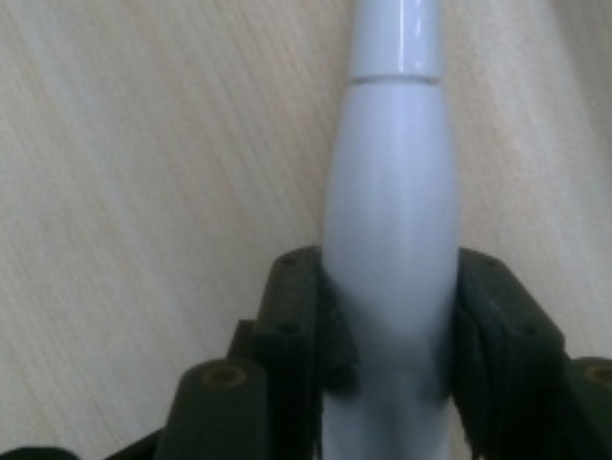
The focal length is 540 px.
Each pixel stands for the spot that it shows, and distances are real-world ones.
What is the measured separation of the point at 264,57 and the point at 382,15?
0.031 meters

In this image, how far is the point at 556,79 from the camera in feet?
0.340

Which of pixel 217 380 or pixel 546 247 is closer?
pixel 217 380

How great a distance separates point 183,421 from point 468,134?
0.253ft

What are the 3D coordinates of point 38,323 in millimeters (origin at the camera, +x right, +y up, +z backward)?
(-58, -21, -118)

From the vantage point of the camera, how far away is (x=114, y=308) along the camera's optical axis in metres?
0.117

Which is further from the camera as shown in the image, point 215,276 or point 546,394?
point 215,276

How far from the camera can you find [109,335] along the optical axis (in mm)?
118

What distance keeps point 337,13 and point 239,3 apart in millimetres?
19

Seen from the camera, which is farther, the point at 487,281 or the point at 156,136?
the point at 156,136

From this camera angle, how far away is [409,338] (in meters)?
0.083

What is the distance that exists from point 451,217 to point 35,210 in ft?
0.280

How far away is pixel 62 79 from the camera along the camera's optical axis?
0.110 meters

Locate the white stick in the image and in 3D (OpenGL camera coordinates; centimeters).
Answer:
(392,254), at (1.3, -0.4, -8.2)

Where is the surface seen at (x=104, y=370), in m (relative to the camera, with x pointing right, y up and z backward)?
(-0.045, -0.031, -0.119)

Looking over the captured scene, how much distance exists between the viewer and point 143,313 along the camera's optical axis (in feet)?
0.382

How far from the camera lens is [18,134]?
113 mm

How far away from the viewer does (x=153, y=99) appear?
109 mm
